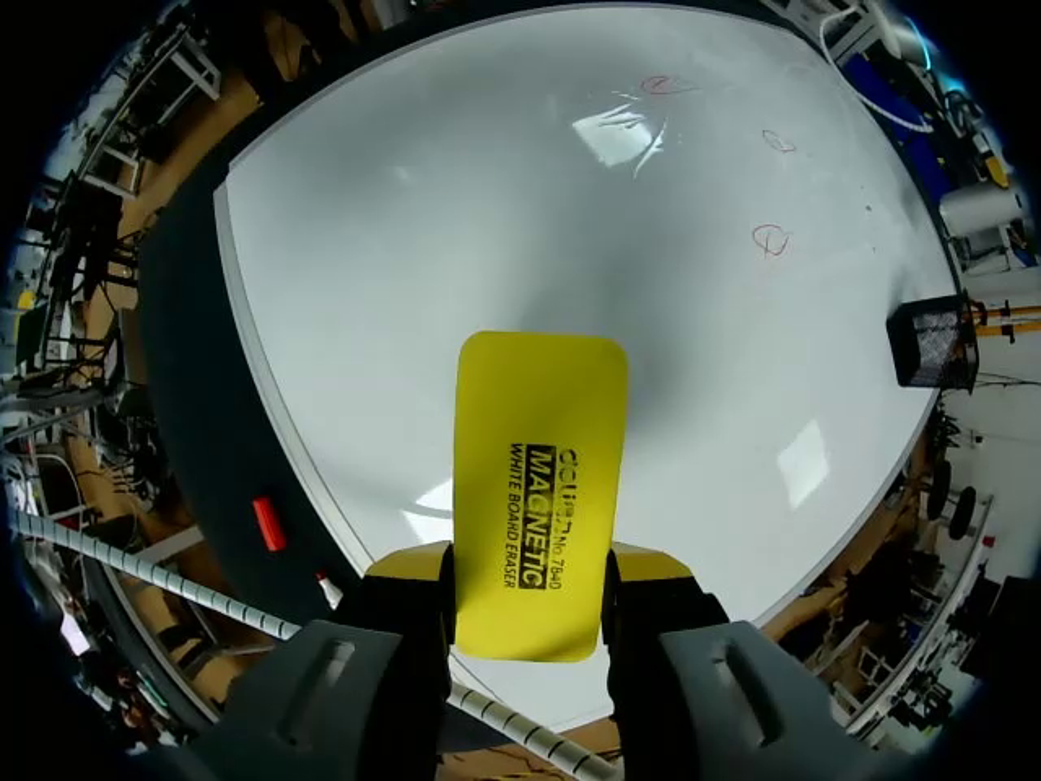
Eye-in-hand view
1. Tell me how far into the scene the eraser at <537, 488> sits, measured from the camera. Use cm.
Estimated at 8.7 centimetres.
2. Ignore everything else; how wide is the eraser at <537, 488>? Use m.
About 0.044 metres, judging by the image.
